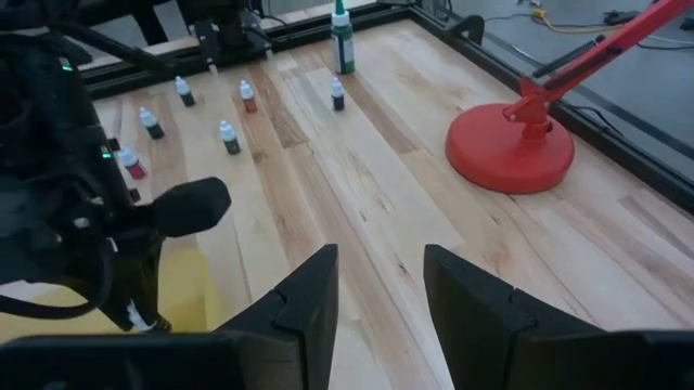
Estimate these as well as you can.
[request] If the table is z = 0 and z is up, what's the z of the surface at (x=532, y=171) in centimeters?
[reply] 2.3 cm
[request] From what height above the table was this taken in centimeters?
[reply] 31.0 cm
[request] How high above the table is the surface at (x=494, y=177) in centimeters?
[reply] 1.8 cm
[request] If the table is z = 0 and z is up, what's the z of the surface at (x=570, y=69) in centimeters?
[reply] 11.2 cm
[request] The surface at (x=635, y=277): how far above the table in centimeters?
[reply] 0.0 cm
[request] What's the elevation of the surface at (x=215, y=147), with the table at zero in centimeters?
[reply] 0.0 cm
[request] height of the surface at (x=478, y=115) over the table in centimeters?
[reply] 2.6 cm
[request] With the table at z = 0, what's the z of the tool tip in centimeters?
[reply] 21.6 cm
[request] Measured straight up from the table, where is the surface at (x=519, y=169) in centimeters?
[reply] 2.3 cm
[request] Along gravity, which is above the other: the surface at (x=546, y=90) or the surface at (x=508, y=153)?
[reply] the surface at (x=546, y=90)
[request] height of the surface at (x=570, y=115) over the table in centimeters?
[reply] 1.7 cm
